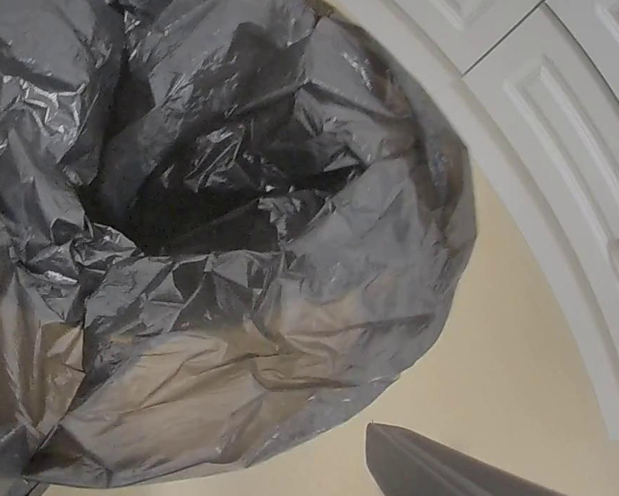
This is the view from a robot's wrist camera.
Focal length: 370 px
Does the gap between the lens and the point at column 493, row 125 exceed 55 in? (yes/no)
No.
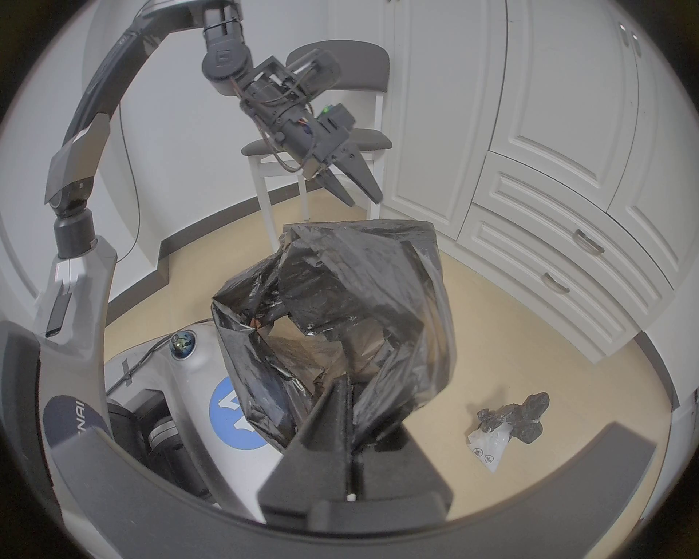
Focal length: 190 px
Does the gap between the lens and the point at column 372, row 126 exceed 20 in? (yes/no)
Yes.
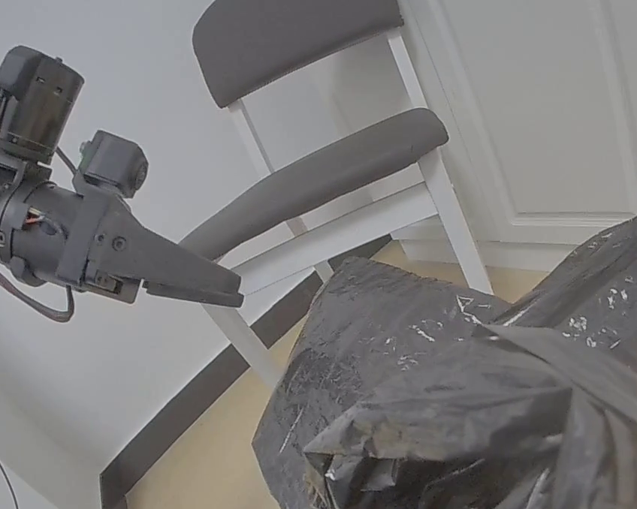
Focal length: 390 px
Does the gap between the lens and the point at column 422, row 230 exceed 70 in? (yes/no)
No.
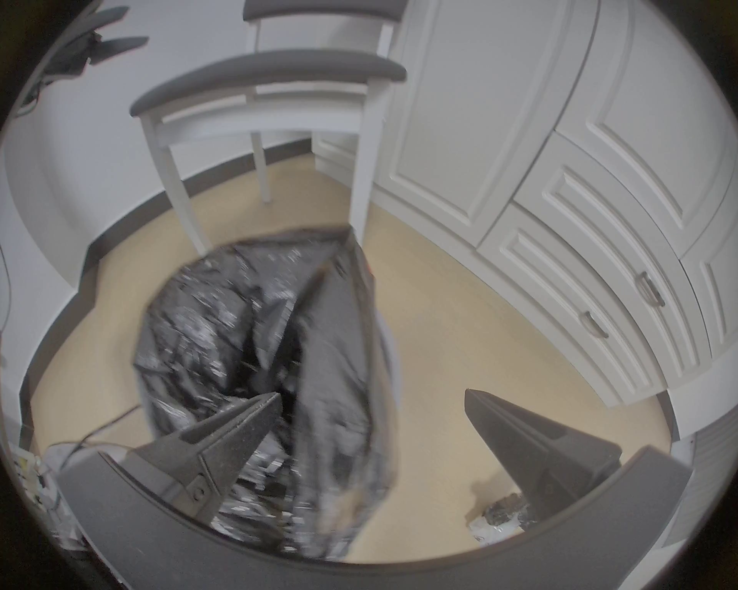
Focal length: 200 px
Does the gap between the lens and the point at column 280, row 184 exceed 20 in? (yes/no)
Yes.
